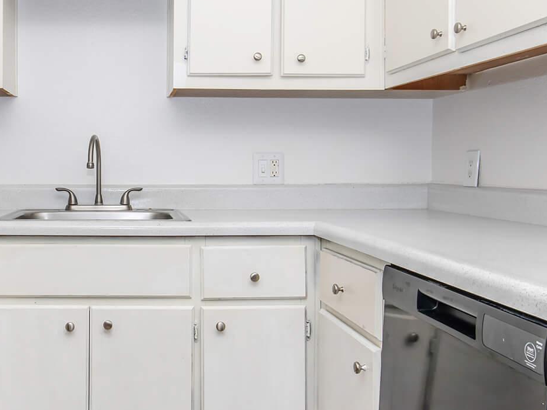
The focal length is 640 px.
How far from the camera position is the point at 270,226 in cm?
200

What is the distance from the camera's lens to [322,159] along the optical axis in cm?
265

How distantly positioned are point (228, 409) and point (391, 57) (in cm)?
130

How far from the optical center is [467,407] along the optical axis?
47.4 inches

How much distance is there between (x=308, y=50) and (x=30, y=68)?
1.05m

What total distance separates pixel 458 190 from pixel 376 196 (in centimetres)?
31

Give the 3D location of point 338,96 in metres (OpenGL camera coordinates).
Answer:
(0.23, 0.43, -2.62)

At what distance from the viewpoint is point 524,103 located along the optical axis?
2156mm

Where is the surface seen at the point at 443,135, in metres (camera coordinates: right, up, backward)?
(0.62, 0.27, -2.67)

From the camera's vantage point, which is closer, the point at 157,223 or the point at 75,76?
the point at 157,223

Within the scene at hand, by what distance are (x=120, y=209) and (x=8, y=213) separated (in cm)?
42

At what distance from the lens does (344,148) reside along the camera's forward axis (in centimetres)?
267

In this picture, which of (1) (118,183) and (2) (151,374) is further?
(1) (118,183)

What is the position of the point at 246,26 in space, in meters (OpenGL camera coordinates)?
(-0.11, 0.63, -2.26)

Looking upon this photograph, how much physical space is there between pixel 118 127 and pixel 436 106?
126 centimetres

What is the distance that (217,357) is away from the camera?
6.52 feet

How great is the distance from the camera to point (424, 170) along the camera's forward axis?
9.03 feet

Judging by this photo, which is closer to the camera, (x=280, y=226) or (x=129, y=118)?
(x=280, y=226)

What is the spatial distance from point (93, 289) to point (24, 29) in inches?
44.5

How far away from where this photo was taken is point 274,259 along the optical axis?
203 centimetres

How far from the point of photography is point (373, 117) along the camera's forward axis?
2.70 metres
